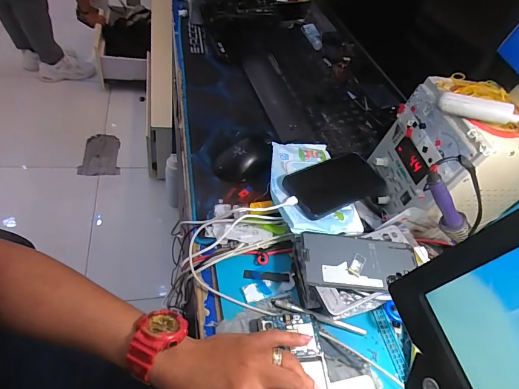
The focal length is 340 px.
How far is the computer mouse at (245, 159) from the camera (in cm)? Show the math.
Endpoints: (217, 177), (268, 143)
True size ~ 10.0 cm
Size in the image = sqrt((268 - 217)**2 + (177 - 143)**2) = 61 px
Depth = focal length * true size / size in the image = 340 * 10.0 / 61 = 55.7 cm
